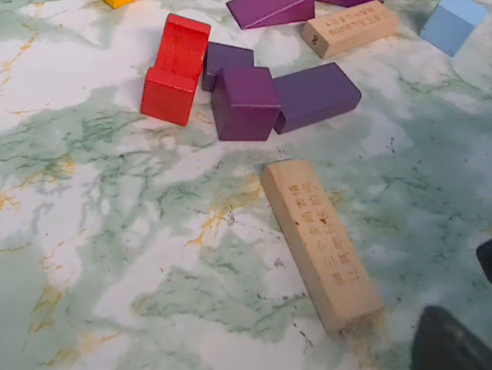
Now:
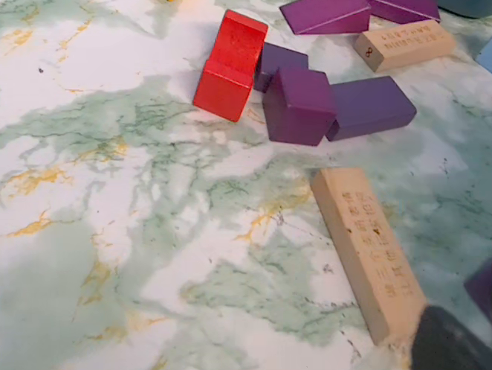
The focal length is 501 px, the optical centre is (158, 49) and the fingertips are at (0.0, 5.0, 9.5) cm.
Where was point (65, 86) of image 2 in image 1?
[10, 109]
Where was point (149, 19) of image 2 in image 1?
[94, 30]
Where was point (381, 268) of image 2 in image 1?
[328, 257]
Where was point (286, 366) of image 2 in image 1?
[240, 366]
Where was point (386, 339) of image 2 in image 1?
[336, 326]
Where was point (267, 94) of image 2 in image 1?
[214, 94]
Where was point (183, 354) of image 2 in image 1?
[137, 368]
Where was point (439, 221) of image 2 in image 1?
[387, 201]
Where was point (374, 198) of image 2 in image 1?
[321, 187]
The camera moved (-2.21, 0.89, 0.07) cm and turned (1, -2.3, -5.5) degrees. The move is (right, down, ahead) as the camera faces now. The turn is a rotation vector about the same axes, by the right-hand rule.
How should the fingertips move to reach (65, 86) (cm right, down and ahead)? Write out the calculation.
Match in image 1: (10, 109)
Lens distortion: small
Corrected for the turn = (10, 109) rotated by (-1, 2.3, 5.5) degrees = (26, 104)
Parallax in x = 26 - 65 = -39 px
Pixels from centre = 26 - 158 = -132 px
Depth = (focal length · move right - pixels from centre · move ahead) / parallax = (501 · (-2.21) - (-132) · 0.07) / (-39) = (-1107.21 - (-9.24)) / (-39) = -1097.97 / (-39) = 28.2 cm
Right of the camera = (x - centre x) · depth / focal length = (65 - 158) · 28.2 / 501 = -5.2 cm
Down from the camera = (y - centre y) · depth / focal length = (86 - 49) · 28.2 / 501 = 2.1 cm
From the fingertips = (right, down, depth) - fingertips = (-5.2, 2.1, 28.2) - (0.0, 5.0, 9.5) = (-5.2, -2.9, 18.7) cm
Would closing now pinch that exact spot? no
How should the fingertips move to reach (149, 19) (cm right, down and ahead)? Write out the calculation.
Match in image 1: (94, 30)
Lens distortion: small
Corrected for the turn = (94, 30) rotated by (-1, 2.3, 5.5) degrees = (116, 34)
Parallax in x = 116 - 149 = -33 px
Pixels from centre = 116 - 158 = -42 px
Depth = (focal length · move right - pixels from centre · move ahead) / parallax = (501 · (-2.21) - (-42) · 0.07) / (-33) = (-1107.21 - (-2.94)) / (-33) = -1104.27 / (-33) = 33.5 cm
Right of the camera = (x - centre x) · depth / focal length = (149 - 158) · 33.5 / 501 = -0.6 cm
Down from the camera = (y - centre y) · depth / focal length = (19 - 49) · 33.5 / 501 = -2.0 cm
From the fingertips = (right, down, depth) - fingertips = (-0.6, -2.0, 33.5) - (0.0, 5.0, 9.5) = (-0.6, -7.0, 24.0) cm
Would closing now pinch that exact spot? no
